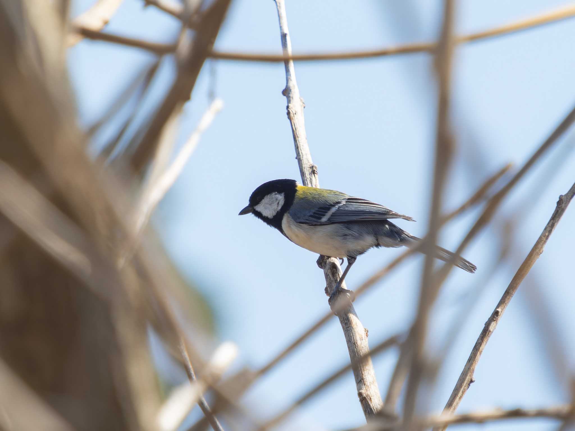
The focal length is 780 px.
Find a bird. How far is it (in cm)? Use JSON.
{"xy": [334, 224], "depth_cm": 44.6}
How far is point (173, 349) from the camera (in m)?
0.191
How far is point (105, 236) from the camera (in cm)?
18.8
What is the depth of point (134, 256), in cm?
18.8
